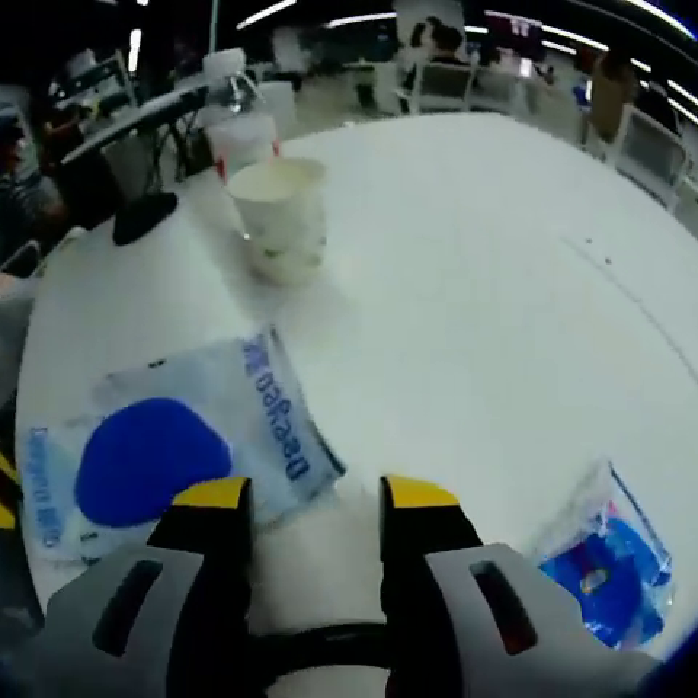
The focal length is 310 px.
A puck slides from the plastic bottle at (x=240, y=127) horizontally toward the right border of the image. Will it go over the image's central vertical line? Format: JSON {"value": "yes"}
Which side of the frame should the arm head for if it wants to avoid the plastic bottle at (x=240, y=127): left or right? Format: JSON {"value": "right"}
